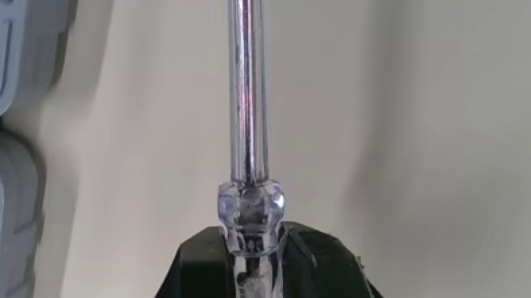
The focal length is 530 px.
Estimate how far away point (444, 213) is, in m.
0.119
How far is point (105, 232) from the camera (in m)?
0.164
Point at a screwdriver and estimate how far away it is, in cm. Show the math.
Pixel: (251, 204)
Edges: (220, 187), (281, 185)
Size in pixels = √((281 - 220)² + (187 - 185)²) = 61 px
True size ≈ 1.1 cm
Distance from the camera = focal length × true size / size in pixels = 530 × 1.1 / 61 = 9.6 cm
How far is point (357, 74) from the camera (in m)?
0.119
